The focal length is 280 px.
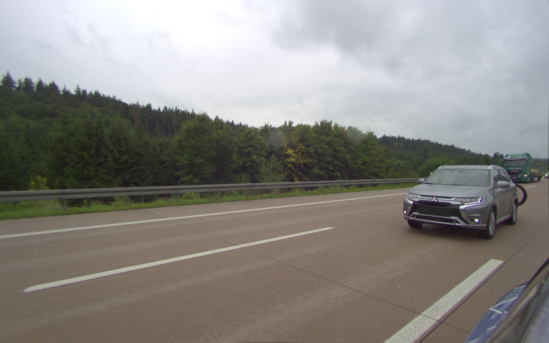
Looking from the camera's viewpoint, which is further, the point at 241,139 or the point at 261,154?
the point at 261,154

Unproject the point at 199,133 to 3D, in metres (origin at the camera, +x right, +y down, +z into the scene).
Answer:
(-10.96, -5.03, 43.38)

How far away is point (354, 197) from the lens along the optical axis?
15.1 m

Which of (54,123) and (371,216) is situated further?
(54,123)

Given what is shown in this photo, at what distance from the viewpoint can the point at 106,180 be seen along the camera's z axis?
127 ft

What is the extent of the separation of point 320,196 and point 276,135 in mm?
38193

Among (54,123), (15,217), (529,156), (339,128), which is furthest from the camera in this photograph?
(339,128)

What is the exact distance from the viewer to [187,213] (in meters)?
9.48

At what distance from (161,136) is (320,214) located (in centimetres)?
5965

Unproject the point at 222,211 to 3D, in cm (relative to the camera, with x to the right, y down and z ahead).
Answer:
(-169, 146, 988)

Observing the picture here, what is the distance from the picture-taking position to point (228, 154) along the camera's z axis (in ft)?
156

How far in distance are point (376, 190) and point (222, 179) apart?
3679cm

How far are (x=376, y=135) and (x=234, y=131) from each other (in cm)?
4151

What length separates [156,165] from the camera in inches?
2077

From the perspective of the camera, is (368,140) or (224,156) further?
(368,140)

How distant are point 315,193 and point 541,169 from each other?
48.7m

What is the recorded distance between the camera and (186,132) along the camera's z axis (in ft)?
141

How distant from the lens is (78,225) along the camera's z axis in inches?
290

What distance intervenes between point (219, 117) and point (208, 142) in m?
4.95

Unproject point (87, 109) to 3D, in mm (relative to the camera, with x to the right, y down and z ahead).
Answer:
(-29539, -9141, 45826)

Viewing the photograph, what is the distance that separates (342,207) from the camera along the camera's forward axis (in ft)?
36.7

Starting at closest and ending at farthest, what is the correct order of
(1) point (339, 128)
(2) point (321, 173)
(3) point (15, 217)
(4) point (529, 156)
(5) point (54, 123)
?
1. (3) point (15, 217)
2. (4) point (529, 156)
3. (5) point (54, 123)
4. (2) point (321, 173)
5. (1) point (339, 128)

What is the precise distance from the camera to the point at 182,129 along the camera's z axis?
43.4m
